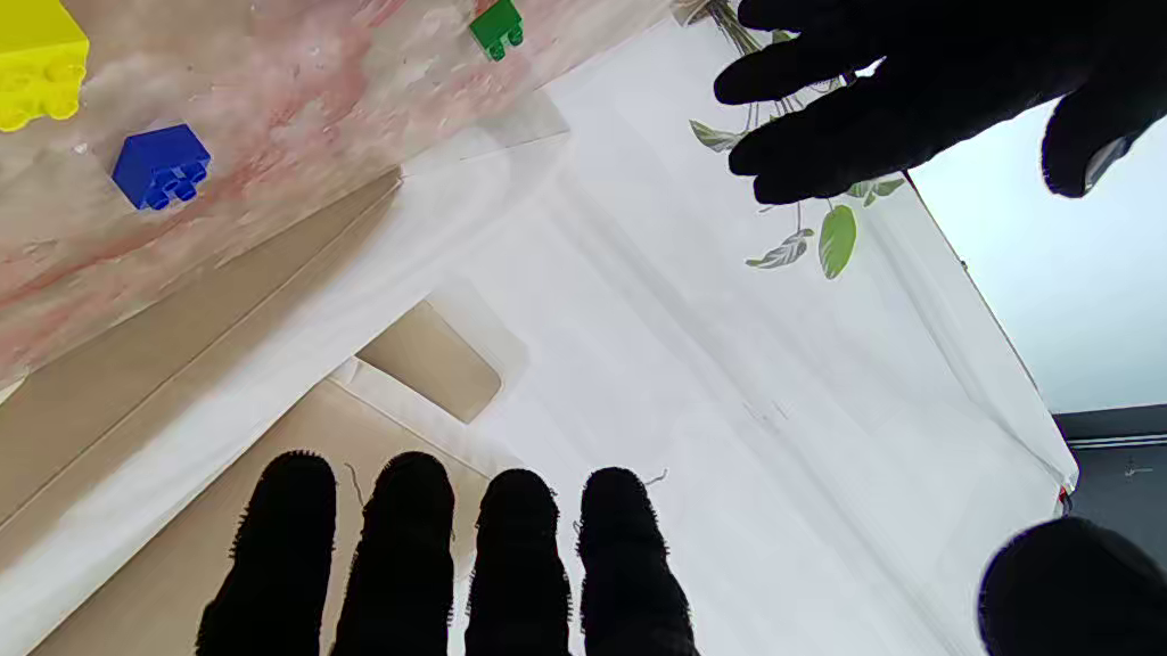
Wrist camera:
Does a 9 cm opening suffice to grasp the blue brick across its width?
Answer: Yes
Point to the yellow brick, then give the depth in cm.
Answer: (x=9, y=59), 17.1 cm
